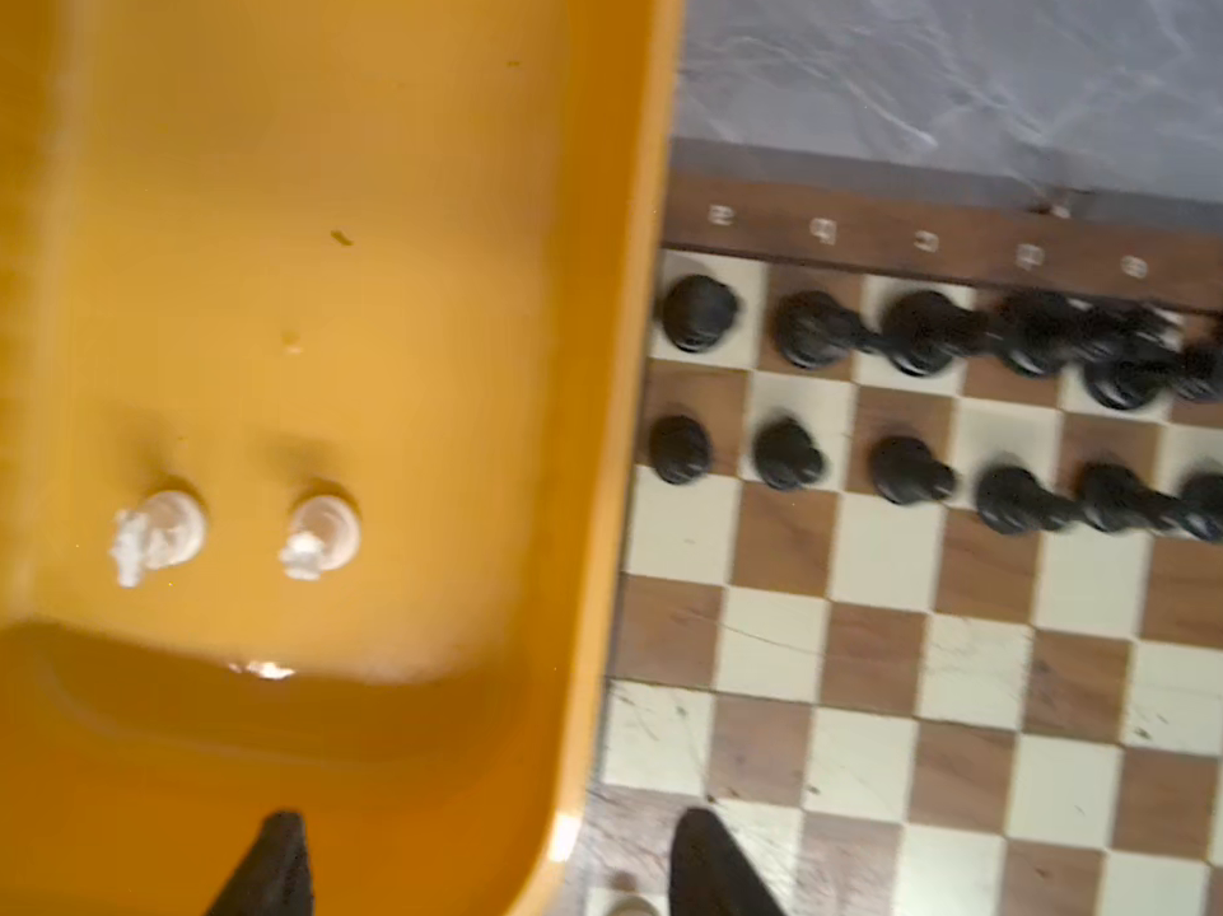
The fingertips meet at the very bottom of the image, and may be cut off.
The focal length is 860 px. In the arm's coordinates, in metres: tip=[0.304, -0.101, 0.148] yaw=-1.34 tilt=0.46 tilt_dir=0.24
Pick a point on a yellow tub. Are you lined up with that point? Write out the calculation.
Yellow tub: at (229, 22)
Spot straight below the gripper: (489, 574)
Error right in the picture ≈ -0.067 m
Error up in the picture ≈ 0.137 m
Picture right, in the arm's axes = (cos(yaw), sin(yaw)) = (cos(-1.34), sin(-1.34)) = (0.229, -0.973)
Picture up, in the arm's axes = (-sin(yaw), cos(yaw)) = (0.973, 0.229)
Move = error right × picture right + error up × picture up = -0.067 × (0.229, -0.973) + 0.137 × (0.973, 0.229) = (0.118, 0.097) m
Target = tip + move = (0.304, -0.101) + (0.118, 0.097) = (0.422, -0.004) m
Length of the move = √(0.118² + 0.097²) = 0.153 m
Lined up (within 0.02 m)? 0.153 ≥ 0.02, so no
